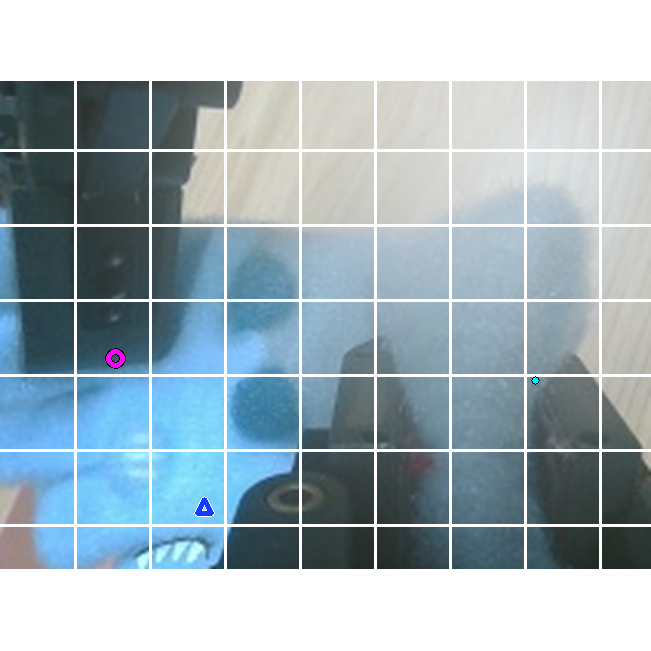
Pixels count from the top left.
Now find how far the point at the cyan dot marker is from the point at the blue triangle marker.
65 mm.
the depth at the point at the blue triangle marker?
120 mm.
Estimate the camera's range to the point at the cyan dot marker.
85 mm.
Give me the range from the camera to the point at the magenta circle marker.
122 mm.
